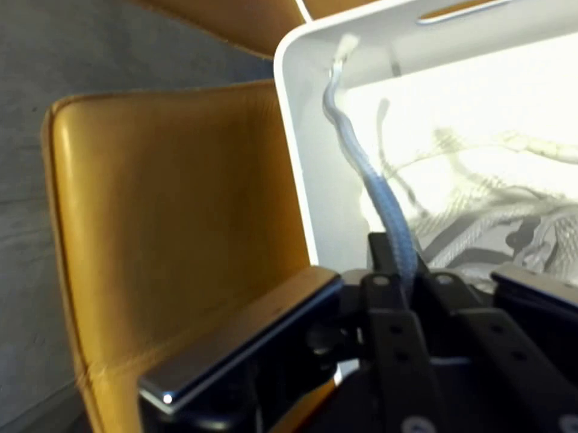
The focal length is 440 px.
**Let me know the depth of the point at x=212, y=264. In millimetres, please.**
358

**Let me know the depth of the point at x=62, y=231. In millimetres, please.**
274

**Let me know the depth of the point at x=468, y=303. In millimetres, please.**
113

**Let me know the depth of the point at x=108, y=329. In millimetres, please.**
283

**Let me know the depth of the point at x=367, y=77. In millimetres, please.**
427

**Let me know the depth of the point at x=110, y=198. In millimetres, please.**
283

**What's the depth to the point at x=207, y=142? In millimetres, please.**
356

**Measure the straight-line distance from the point at x=110, y=198 to the point at x=367, y=77. In millimetres, please.**
267

